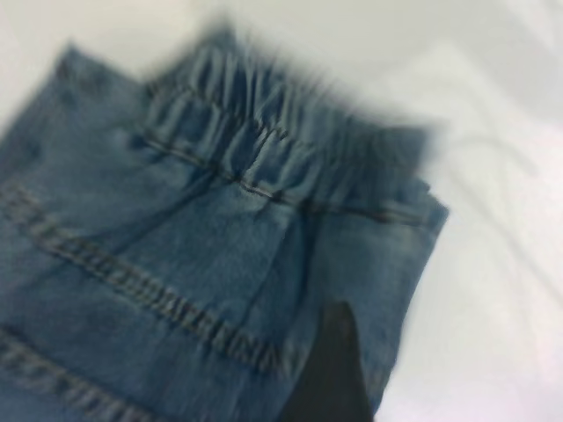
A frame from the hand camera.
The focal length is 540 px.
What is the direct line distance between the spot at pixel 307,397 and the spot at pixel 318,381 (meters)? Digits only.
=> 0.005
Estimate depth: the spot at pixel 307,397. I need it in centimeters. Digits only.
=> 8.7
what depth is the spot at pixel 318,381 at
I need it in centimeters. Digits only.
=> 9.2
